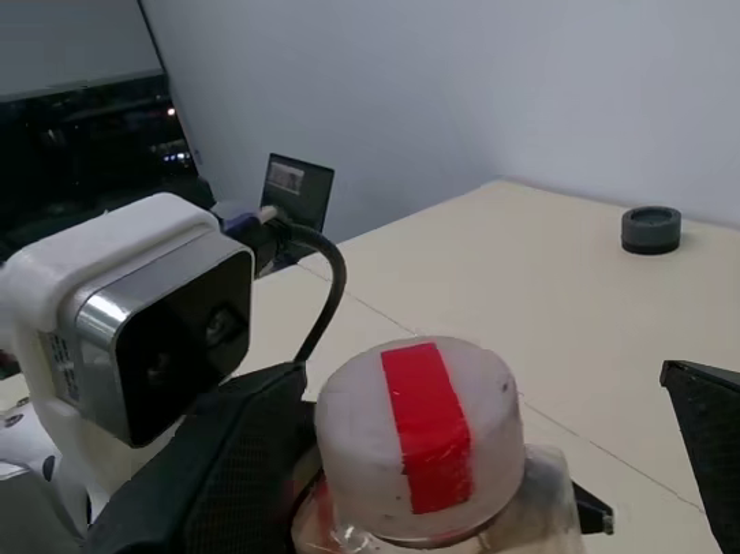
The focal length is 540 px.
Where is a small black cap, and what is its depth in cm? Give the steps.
Pixel: (650, 228)
Opposite edges: (621, 230), (680, 230)
Apparent span = 680 − 621 = 59 px
Actual span ≈ 6.3 cm
Depth = focal length × actual span / apparent span = 540 × 6.3 / 59 = 57.7 cm
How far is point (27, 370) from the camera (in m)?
0.120
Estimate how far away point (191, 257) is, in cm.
11.6
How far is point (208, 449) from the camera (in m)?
0.068
